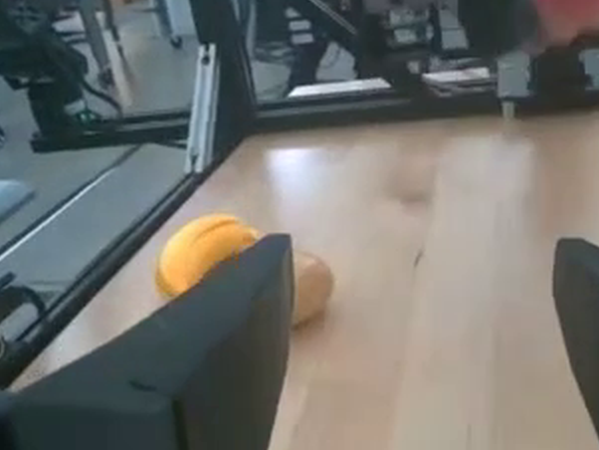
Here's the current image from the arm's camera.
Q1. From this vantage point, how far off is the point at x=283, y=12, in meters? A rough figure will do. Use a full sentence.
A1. The camera is separated from the point at x=283, y=12 by 0.70 m.

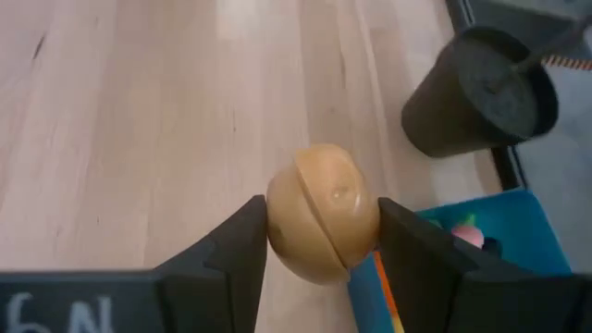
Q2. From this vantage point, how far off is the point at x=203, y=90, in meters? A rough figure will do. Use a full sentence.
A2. The camera is separated from the point at x=203, y=90 by 0.28 m.

